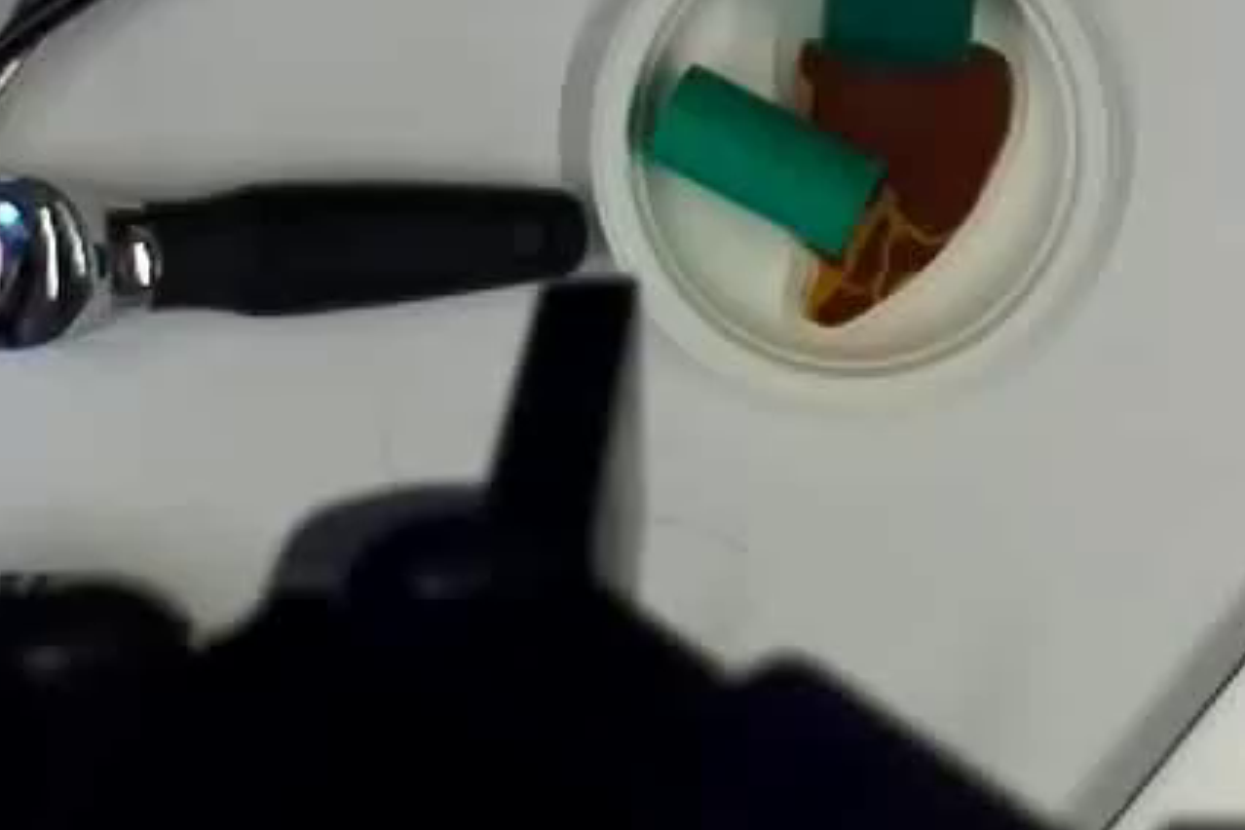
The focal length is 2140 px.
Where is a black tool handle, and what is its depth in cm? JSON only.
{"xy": [293, 244], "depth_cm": 57.1}
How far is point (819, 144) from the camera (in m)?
0.585
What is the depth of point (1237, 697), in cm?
64.0
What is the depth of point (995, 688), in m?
0.639
